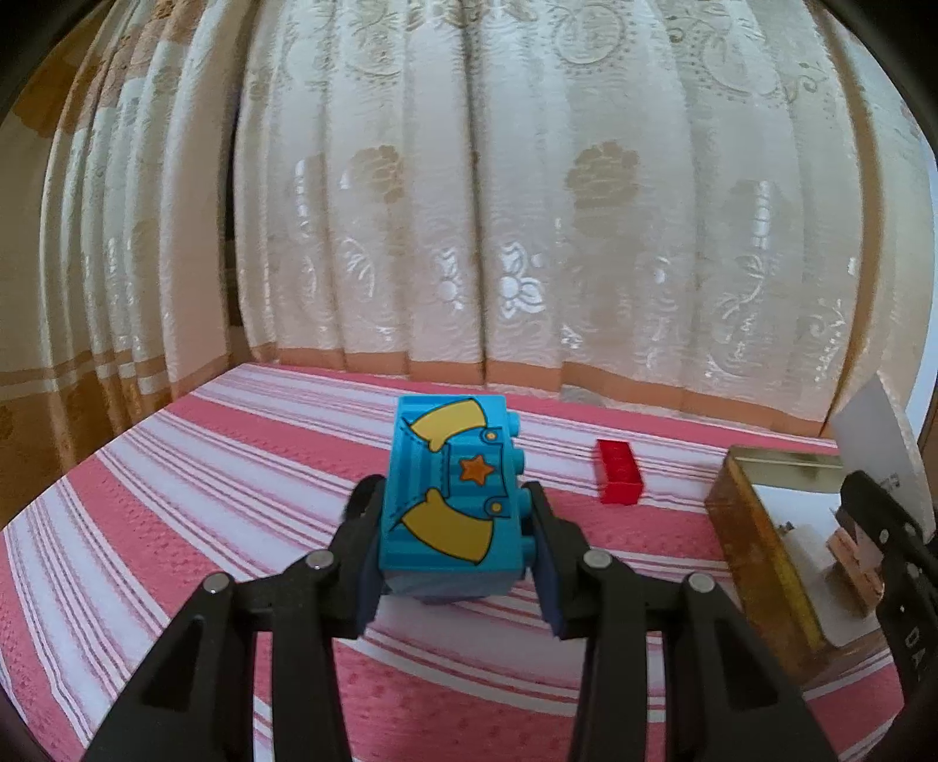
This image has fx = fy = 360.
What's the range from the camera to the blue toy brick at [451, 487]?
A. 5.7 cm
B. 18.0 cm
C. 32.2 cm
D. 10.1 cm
D

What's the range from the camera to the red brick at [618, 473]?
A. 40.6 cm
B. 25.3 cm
B

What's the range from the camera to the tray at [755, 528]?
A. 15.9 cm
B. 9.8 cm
A

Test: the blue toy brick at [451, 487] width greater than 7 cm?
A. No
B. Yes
A

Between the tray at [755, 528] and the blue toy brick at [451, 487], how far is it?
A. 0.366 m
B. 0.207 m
B

